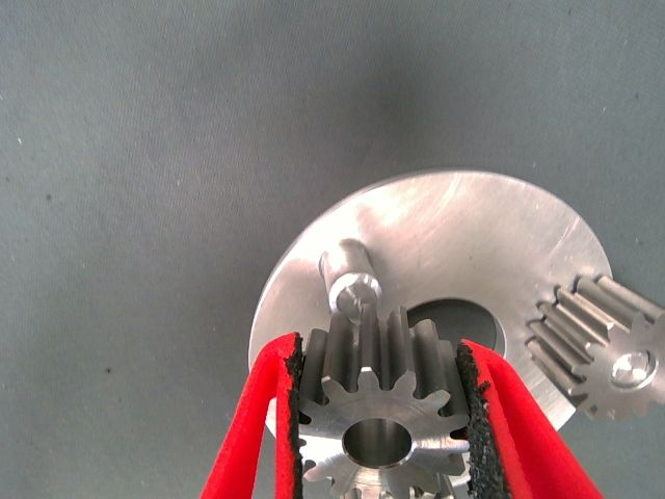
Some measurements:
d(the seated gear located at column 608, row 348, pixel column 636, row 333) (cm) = 0.9
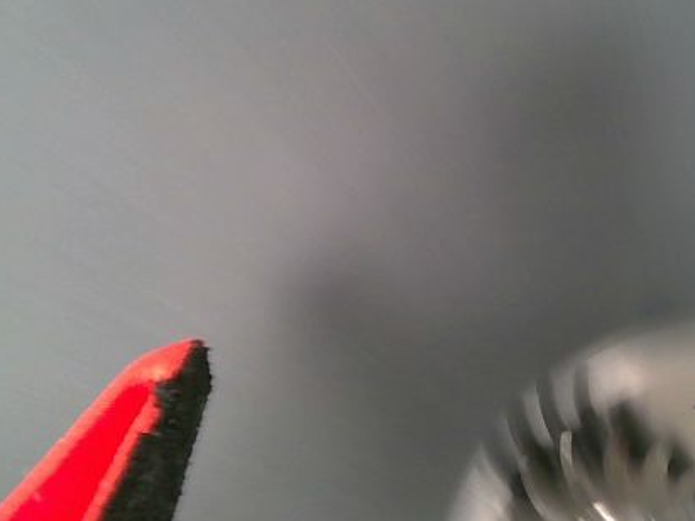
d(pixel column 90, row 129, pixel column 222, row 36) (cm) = 3.8
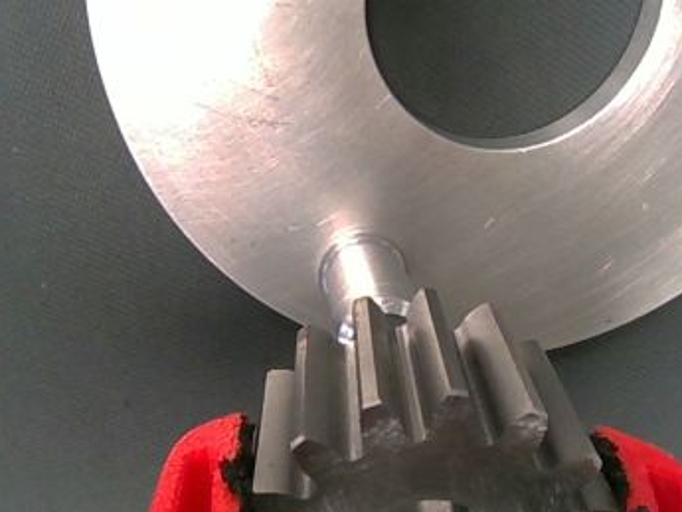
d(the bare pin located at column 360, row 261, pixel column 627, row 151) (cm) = 5.1
